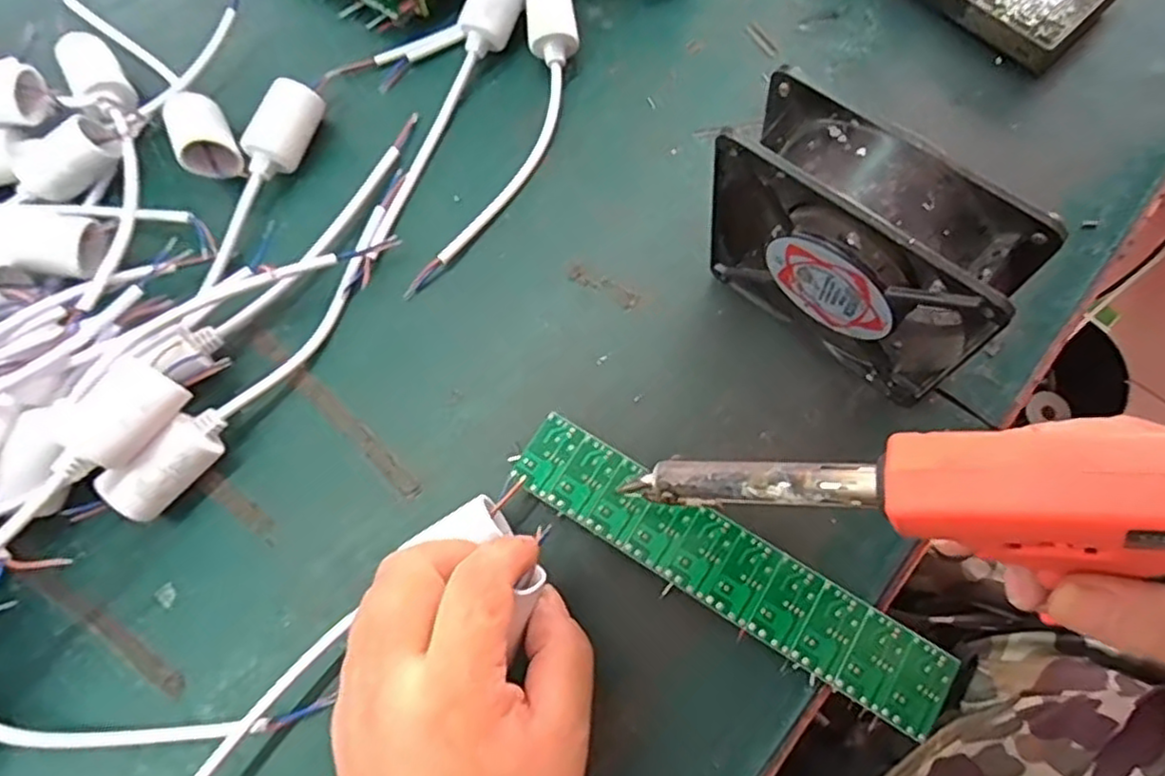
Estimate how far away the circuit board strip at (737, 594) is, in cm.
30.2
